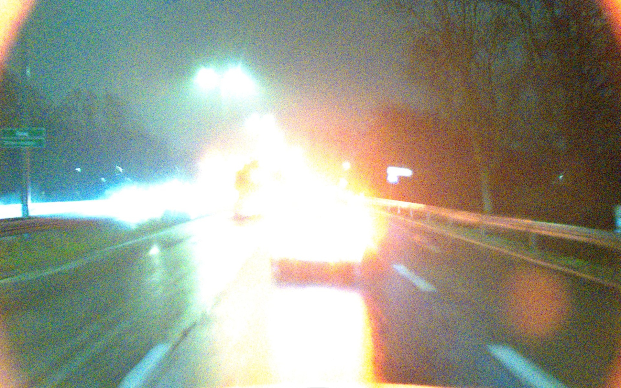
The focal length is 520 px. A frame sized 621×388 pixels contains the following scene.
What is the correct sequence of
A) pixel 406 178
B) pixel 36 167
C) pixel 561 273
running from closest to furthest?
pixel 561 273 < pixel 36 167 < pixel 406 178

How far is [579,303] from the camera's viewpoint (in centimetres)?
741

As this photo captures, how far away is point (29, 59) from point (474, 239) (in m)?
13.6

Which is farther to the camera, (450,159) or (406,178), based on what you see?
(450,159)

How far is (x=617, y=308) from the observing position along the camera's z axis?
23.3 ft

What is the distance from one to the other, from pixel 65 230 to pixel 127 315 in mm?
10050

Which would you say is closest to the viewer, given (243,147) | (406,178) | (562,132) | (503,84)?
(503,84)

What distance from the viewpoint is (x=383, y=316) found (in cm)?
658

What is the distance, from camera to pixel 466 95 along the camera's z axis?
17.8 metres

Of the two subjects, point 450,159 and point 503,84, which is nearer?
point 503,84

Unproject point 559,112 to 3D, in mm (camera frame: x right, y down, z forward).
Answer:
(8749, -2668, 18713)

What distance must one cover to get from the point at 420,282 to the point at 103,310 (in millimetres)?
5102

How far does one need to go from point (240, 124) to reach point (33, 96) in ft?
100

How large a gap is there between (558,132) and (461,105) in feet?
17.0

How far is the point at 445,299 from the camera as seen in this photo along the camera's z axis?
300 inches

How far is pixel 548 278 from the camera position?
31.9 feet

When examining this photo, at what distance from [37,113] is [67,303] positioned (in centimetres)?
664

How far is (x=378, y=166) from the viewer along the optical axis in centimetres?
3968

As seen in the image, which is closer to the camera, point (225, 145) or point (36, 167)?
point (36, 167)

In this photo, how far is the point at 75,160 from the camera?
12.7 meters

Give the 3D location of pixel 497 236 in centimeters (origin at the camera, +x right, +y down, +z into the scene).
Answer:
(590, 140, 1691)

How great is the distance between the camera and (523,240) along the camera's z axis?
17.1 meters

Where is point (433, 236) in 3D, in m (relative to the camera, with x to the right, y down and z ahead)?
(4.13, 1.53, 18.30)
